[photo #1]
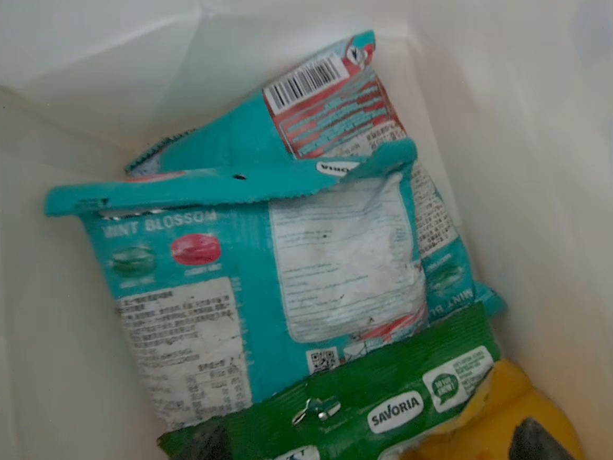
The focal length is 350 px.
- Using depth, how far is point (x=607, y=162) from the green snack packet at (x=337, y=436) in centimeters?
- about 12.0 cm
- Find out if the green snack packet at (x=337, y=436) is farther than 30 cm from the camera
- nope
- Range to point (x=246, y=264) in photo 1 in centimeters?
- about 13.7 cm
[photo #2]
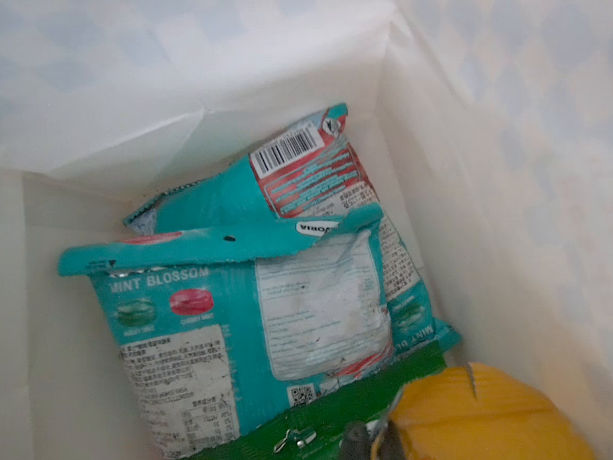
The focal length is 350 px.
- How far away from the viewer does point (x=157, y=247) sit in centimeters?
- about 16.3 cm
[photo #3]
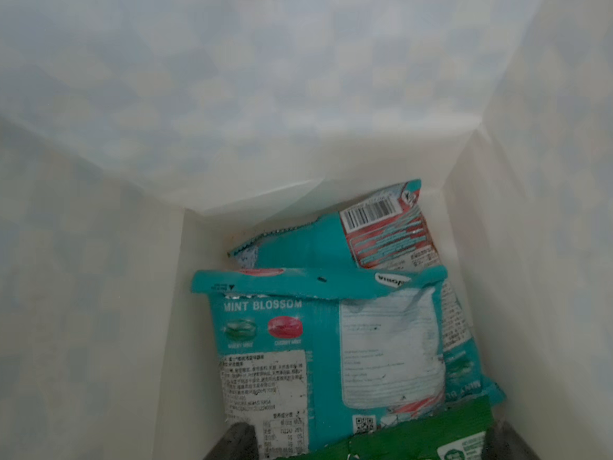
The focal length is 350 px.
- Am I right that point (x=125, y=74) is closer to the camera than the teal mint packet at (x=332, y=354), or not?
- yep
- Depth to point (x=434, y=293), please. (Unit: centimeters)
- about 19.0 cm
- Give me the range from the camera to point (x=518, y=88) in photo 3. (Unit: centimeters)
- about 11.5 cm
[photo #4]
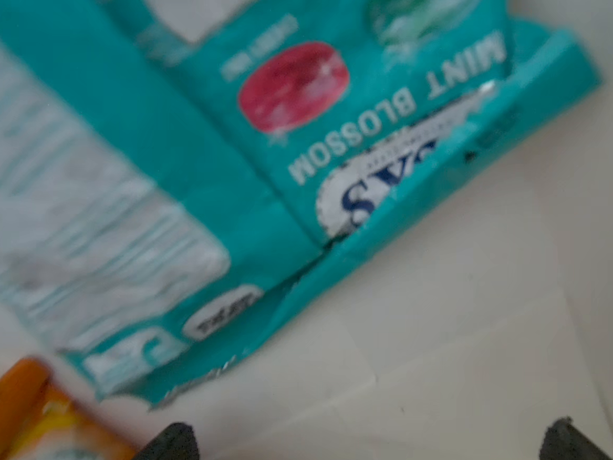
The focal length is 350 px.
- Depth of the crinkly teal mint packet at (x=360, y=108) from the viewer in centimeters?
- about 7.0 cm
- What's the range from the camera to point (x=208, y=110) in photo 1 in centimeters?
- about 17.5 cm
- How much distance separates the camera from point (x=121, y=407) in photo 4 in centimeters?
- about 11.9 cm
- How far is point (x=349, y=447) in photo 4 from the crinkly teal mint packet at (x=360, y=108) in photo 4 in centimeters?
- about 10.2 cm
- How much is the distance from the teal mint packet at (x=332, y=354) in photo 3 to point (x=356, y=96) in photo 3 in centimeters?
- about 11.8 cm
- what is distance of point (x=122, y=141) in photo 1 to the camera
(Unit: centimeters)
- about 17.6 cm
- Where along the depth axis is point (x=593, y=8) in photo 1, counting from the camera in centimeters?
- about 6.6 cm
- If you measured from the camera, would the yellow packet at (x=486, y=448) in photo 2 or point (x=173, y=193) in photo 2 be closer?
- the yellow packet at (x=486, y=448) in photo 2
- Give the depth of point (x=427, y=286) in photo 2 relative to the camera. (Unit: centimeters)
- about 19.0 cm
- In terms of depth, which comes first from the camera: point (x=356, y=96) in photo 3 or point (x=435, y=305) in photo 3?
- point (x=356, y=96) in photo 3
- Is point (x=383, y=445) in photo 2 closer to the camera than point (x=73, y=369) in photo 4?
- yep
